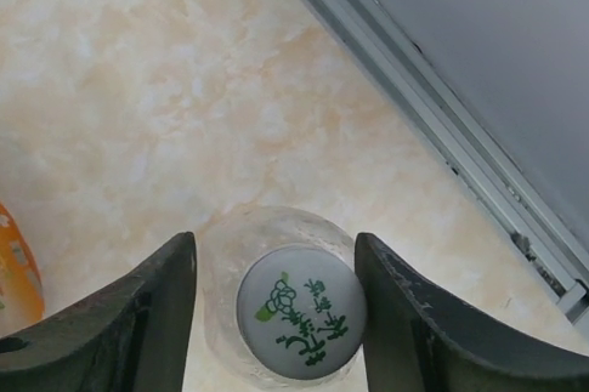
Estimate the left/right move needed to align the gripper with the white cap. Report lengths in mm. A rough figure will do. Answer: 7 right
